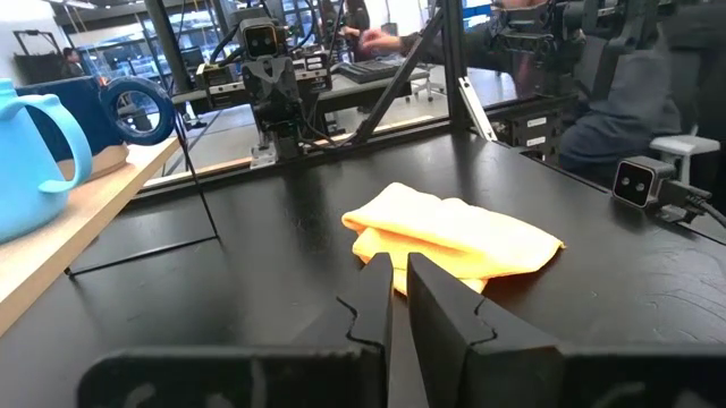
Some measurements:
For alignment with the dark blue mug seen at (89, 98), how should the TCP move across and up or down in its own frame, in cm? Return JSON. Count left and up as positive.
=> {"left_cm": 26.5, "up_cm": 3.6}
